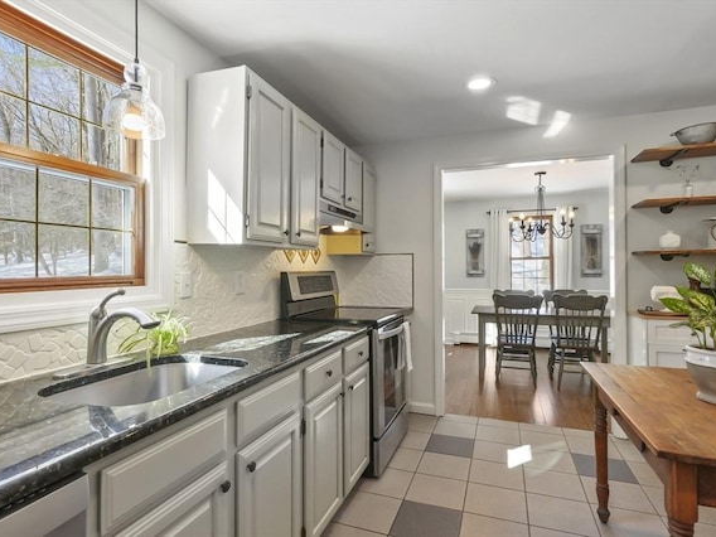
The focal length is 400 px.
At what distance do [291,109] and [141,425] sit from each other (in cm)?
179

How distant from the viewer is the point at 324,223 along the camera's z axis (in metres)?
2.62

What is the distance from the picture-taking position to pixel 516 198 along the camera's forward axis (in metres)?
6.45

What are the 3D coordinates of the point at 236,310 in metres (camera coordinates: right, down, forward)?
(-0.68, 0.24, 2.26)

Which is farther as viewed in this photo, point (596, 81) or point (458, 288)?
point (458, 288)

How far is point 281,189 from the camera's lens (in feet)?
6.95

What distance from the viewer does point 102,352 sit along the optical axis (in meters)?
1.40

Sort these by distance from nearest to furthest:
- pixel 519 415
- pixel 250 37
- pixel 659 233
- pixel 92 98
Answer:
pixel 92 98, pixel 250 37, pixel 659 233, pixel 519 415

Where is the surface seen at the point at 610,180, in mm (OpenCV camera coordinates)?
(1907, -661, 3050)

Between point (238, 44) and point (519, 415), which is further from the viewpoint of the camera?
point (519, 415)

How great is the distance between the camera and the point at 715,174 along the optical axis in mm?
2786

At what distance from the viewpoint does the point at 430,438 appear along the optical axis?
9.81ft

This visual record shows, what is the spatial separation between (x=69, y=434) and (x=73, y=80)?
4.37 ft

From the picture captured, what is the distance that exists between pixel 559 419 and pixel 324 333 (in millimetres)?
2426

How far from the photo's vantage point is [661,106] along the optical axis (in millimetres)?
2797

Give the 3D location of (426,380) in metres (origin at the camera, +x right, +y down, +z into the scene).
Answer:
(0.59, 0.96, 3.47)

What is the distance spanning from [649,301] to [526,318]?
5.29ft

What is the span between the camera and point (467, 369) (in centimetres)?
500

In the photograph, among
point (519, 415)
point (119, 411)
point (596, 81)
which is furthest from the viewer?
point (519, 415)

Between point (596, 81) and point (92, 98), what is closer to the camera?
point (92, 98)

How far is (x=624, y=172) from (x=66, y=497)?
138 inches

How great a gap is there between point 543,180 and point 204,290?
4756 mm

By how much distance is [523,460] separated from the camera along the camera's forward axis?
8.63 feet
